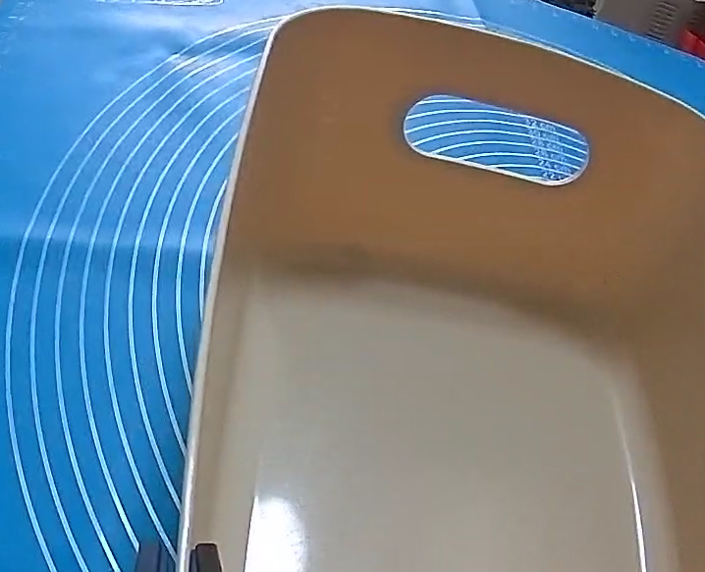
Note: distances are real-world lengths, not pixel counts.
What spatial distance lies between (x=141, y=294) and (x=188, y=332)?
0.088ft

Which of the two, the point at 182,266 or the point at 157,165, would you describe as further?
the point at 157,165

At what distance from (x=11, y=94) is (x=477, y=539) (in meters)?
0.320

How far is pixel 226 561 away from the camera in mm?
225

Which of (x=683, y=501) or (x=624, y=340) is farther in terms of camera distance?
(x=624, y=340)

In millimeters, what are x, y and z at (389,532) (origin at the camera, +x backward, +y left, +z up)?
(-251, -15, -86)

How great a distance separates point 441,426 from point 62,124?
0.783ft

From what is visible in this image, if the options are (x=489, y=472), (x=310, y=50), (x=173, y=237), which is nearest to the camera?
(x=310, y=50)

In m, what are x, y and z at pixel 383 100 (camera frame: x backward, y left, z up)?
(-0.274, -0.014, 0.070)

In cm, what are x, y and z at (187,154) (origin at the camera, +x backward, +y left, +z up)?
(-35.6, 8.0, 6.6)

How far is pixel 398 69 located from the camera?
26.7cm

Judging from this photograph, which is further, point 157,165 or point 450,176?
point 157,165

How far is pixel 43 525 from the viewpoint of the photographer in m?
0.222

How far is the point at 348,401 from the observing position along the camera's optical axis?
28.1cm

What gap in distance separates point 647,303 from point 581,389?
0.165 ft

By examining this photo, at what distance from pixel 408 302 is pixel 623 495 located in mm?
125

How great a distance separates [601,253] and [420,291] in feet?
0.283

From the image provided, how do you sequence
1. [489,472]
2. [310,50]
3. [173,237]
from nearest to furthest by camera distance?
[310,50] → [489,472] → [173,237]

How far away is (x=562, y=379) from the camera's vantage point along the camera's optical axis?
31.9cm

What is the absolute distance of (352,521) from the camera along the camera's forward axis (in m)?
0.250

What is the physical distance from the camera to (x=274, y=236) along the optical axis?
11.81 inches

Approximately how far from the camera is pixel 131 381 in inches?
10.50

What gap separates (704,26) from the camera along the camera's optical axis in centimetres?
129.9
